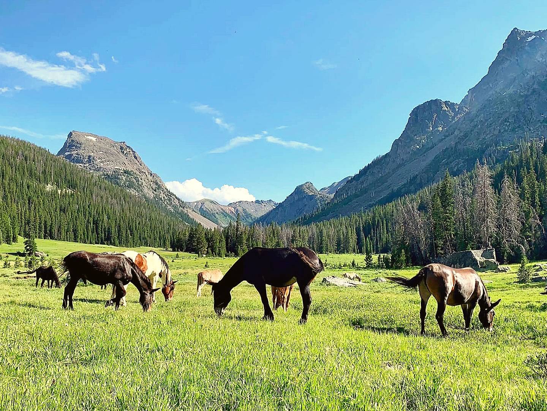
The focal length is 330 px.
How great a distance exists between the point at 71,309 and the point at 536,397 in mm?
13953

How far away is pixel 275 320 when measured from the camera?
39.2 feet

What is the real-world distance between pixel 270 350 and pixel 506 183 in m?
88.3

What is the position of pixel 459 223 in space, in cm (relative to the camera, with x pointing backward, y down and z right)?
(-7666, 405, 4224)

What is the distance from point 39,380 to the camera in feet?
14.7

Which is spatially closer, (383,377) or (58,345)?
(383,377)

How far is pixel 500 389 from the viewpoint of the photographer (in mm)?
5111

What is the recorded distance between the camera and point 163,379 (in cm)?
471

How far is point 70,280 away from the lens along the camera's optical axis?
13354 millimetres

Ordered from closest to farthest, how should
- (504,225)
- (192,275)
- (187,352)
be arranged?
(187,352) → (192,275) → (504,225)

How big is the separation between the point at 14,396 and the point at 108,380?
1.10 meters

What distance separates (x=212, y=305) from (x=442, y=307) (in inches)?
405

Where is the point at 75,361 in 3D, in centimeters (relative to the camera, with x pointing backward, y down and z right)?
(-562, 266, -338)

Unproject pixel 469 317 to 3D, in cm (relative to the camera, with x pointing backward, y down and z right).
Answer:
(-1201, 398, 697)

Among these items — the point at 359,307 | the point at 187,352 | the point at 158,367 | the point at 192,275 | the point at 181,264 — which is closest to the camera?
the point at 158,367

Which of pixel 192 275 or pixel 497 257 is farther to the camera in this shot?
pixel 497 257

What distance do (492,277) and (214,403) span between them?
44849 millimetres

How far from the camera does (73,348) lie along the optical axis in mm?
6300

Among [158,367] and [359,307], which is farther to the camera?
[359,307]

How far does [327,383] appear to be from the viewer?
16.2 ft

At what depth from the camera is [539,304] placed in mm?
18062

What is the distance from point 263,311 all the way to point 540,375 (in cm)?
1057

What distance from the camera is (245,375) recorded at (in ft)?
17.0
